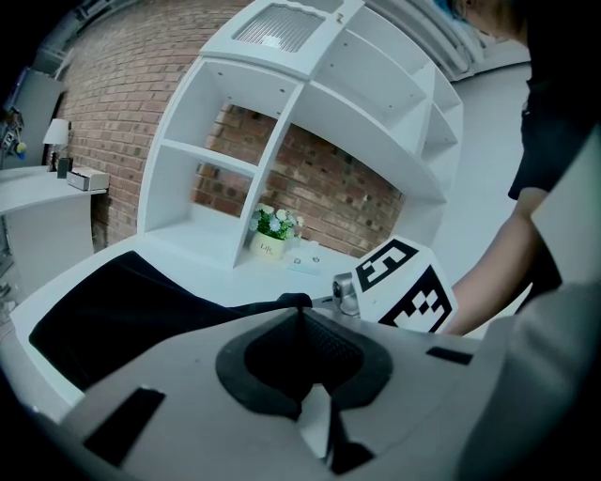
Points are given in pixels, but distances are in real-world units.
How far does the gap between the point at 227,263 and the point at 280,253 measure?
19.4cm

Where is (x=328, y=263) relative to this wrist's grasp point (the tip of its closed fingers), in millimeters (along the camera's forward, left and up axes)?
(548, -130, -63)

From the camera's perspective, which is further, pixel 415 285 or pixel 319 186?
pixel 319 186

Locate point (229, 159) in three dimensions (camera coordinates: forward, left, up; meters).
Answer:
(0.269, 0.151, 0.174)

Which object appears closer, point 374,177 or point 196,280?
point 196,280

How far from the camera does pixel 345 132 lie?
0.402 meters

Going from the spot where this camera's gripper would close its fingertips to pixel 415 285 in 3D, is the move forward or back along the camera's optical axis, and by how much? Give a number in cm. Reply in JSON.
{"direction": "back", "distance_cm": 4.2}

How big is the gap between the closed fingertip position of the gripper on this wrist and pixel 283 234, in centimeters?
37.9

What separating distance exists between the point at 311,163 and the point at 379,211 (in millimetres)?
462

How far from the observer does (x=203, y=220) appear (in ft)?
1.615

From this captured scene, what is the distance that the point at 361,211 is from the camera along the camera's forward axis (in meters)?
0.707

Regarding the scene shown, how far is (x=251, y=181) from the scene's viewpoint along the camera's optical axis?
56.2 cm

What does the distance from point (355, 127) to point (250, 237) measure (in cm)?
50.4

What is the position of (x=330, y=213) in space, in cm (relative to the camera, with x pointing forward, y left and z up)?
(67.8, -15.2, 12.3)

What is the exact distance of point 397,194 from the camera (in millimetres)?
720

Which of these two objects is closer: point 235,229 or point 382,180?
point 235,229

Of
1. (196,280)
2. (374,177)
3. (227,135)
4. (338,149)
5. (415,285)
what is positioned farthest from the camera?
(374,177)

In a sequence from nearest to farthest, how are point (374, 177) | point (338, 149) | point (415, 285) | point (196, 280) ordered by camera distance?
point (415, 285)
point (196, 280)
point (338, 149)
point (374, 177)

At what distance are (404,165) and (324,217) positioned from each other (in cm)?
40.4

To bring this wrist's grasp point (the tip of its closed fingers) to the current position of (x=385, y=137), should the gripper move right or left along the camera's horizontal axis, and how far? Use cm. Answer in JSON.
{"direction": "right", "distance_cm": 24.6}

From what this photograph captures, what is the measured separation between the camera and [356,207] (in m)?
0.694

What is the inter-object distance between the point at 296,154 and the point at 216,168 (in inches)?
13.70

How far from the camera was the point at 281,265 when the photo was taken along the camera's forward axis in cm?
48.1

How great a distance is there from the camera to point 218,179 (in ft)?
1.752

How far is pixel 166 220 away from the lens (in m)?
0.353

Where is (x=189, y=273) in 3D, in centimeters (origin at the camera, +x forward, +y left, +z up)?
(25.8, 23.7, -7.6)

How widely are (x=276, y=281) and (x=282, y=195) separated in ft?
1.254
